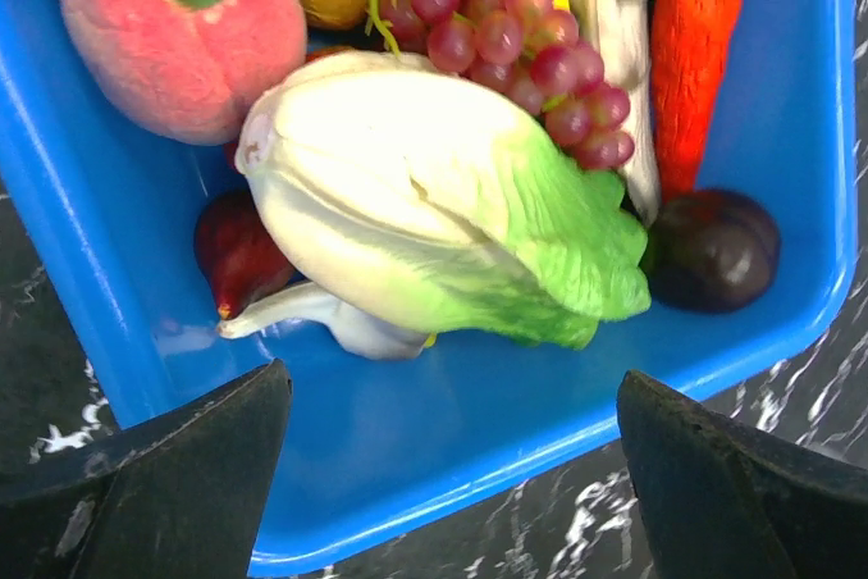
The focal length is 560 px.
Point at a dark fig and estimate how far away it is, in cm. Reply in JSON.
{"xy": [709, 261], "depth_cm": 25.3}
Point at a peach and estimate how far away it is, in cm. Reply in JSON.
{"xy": [186, 63], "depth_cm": 15.7}
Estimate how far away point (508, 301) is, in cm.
21.9
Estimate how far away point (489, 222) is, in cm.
17.4
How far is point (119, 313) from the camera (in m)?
0.16
